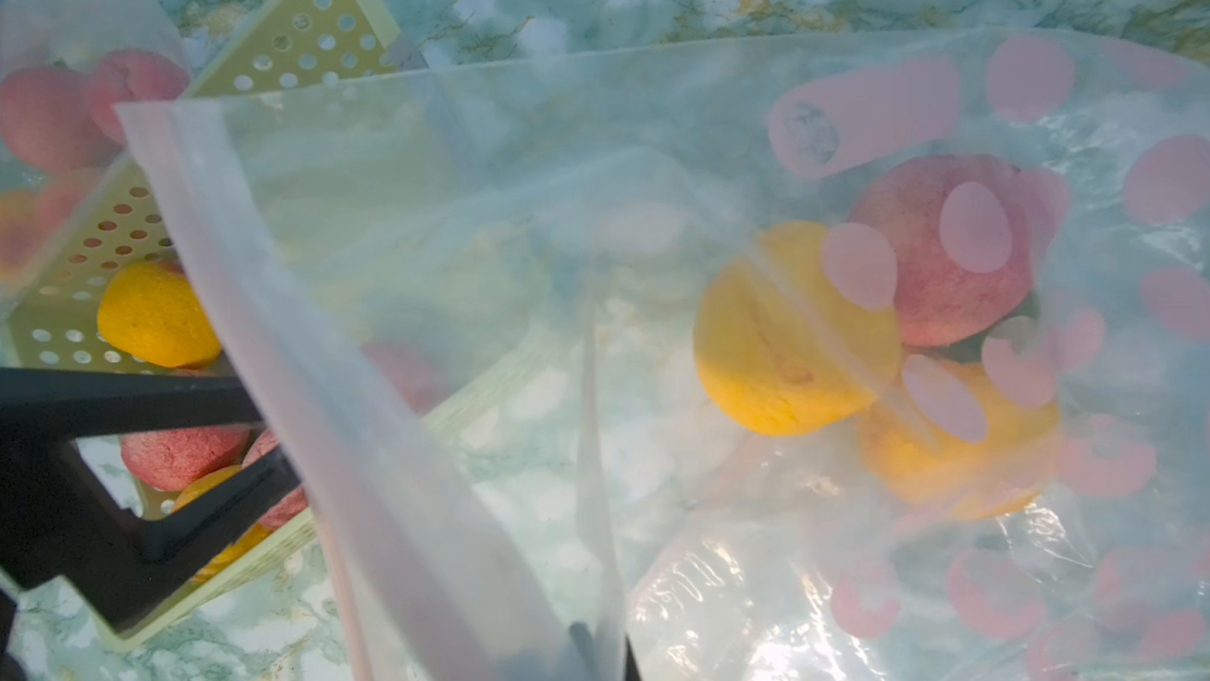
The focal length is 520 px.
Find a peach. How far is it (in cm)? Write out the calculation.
Location: (921, 217)
Edge pixels: (917, 158), (990, 325)
Apparent size = √((990 - 917)² + (325 - 158)²) = 182 px
Real size ≈ 7.7 cm
Distance from the camera = focal length · real size / apparent size = 520 · 7.7 / 182 = 22.0 cm
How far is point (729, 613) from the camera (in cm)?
25.4
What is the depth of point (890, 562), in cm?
23.9
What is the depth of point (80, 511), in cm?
12.1
